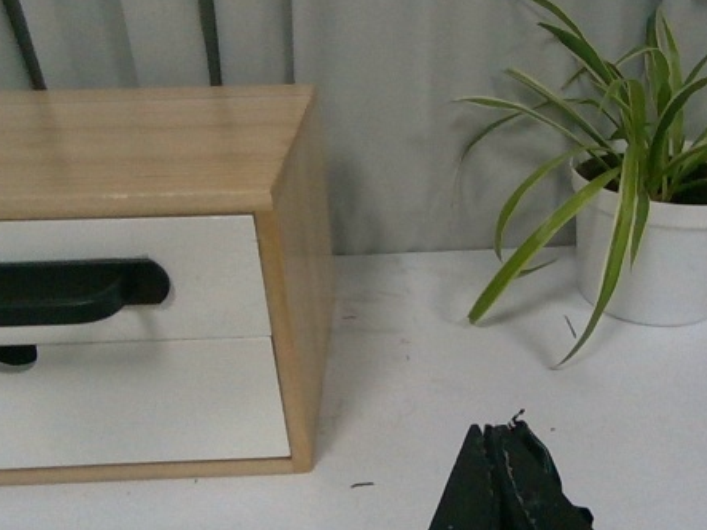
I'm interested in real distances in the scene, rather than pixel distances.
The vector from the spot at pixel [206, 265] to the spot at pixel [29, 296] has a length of 3.5in.
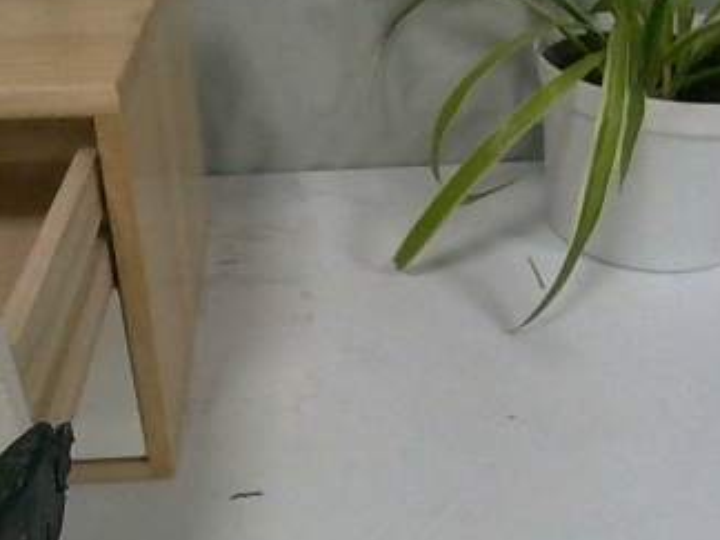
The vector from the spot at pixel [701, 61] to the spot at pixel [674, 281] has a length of 5.8in.
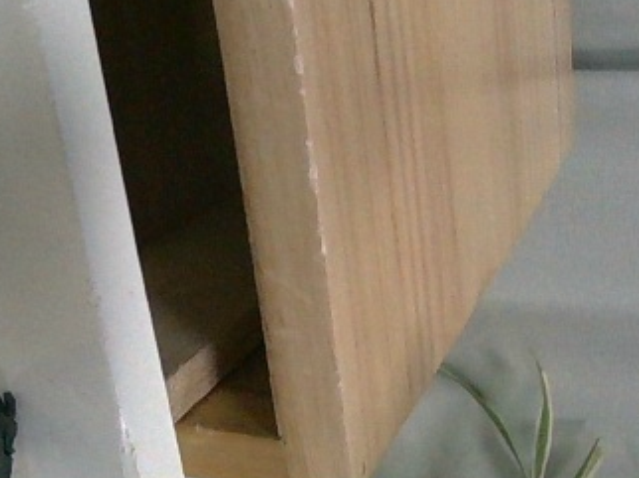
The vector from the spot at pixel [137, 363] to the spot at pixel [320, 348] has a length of 1.0in.
